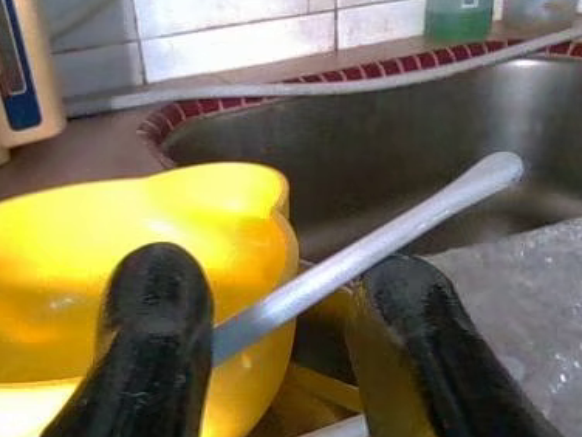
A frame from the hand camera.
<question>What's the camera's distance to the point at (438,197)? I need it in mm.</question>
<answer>129</answer>
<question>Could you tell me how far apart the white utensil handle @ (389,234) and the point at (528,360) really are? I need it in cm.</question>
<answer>5.7</answer>
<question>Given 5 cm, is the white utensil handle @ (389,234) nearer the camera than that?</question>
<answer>no</answer>
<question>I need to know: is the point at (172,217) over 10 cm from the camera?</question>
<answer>yes</answer>
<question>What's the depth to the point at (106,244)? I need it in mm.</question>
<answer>196</answer>
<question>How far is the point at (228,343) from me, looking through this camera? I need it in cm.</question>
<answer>11.9</answer>
